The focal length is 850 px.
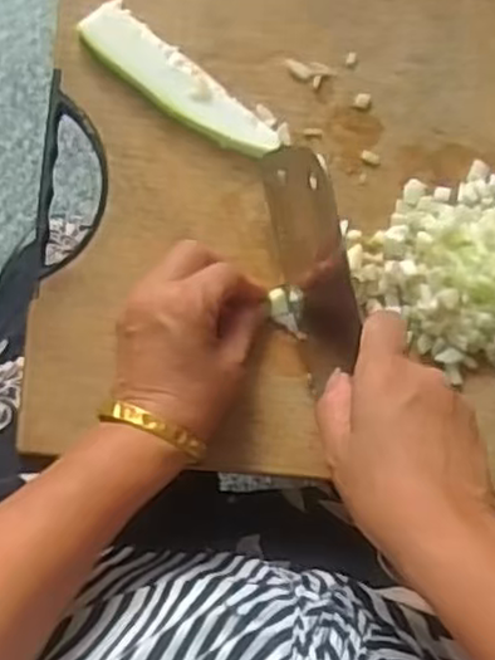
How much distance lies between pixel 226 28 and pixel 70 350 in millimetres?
206

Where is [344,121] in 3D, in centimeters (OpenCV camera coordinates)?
(5.5, -11.8, 50.8)

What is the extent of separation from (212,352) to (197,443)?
4.5cm

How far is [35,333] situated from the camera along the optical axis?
18.36 inches

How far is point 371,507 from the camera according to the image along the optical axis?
352 mm

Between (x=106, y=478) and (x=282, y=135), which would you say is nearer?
(x=106, y=478)

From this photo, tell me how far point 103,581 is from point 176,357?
117 mm

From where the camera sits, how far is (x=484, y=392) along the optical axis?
0.490 m

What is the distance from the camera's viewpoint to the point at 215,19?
1.675 ft

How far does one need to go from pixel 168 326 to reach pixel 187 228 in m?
0.098

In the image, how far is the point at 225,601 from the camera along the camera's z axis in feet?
1.244

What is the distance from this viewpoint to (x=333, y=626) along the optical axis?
372 millimetres

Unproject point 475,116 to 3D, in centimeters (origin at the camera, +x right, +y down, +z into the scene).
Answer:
(13.2, -12.3, 51.8)

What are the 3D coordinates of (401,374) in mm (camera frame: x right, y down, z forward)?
(67, 20, 372)

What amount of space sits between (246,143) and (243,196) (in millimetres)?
29

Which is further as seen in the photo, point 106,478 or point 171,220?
point 171,220

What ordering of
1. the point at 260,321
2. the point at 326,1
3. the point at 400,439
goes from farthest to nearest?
1. the point at 326,1
2. the point at 260,321
3. the point at 400,439

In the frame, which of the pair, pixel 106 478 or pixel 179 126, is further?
pixel 179 126

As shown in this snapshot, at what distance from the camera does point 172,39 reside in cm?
50.4

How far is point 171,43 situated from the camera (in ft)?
1.654

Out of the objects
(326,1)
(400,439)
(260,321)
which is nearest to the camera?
(400,439)

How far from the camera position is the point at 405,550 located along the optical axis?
34.0cm

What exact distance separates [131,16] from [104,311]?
0.165 metres
